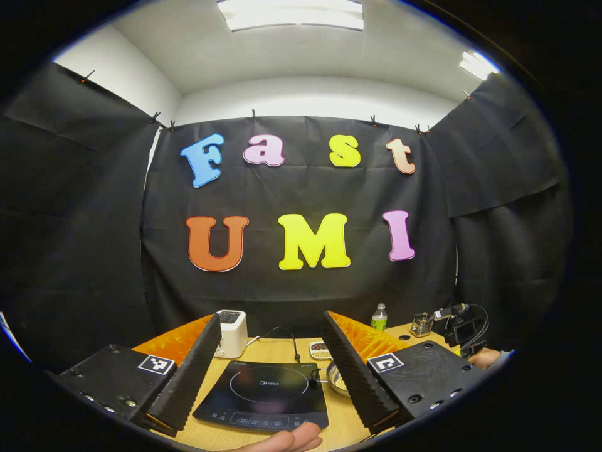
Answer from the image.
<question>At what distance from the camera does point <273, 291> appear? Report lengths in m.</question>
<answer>0.858 m</answer>
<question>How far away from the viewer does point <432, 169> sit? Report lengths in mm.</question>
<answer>1073 mm</answer>
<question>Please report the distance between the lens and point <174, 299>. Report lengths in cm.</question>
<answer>77.8 cm</answer>
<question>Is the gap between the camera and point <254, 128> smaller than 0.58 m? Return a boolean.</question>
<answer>false</answer>
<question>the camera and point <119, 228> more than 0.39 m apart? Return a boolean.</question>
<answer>true</answer>
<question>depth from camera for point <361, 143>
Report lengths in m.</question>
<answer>1.062 m</answer>
